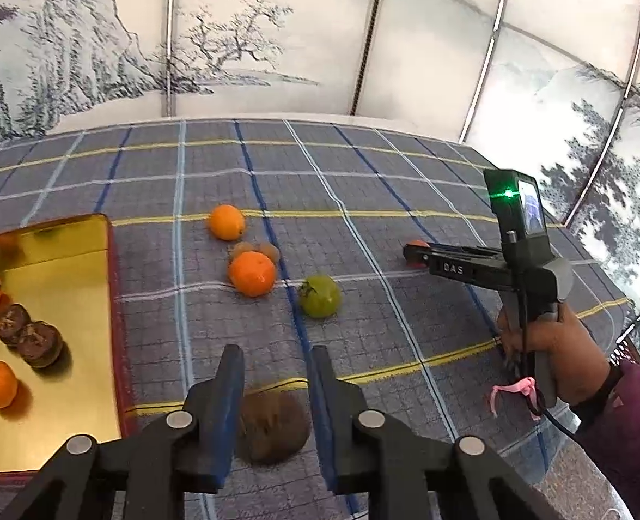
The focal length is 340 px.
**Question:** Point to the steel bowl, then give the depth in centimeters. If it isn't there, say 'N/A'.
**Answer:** N/A

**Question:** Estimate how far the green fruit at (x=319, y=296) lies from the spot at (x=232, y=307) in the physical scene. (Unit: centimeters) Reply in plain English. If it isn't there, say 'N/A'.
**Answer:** That's roughly 7.7 cm.

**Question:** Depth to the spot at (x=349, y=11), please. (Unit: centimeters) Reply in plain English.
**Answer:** 67.5 cm or so.

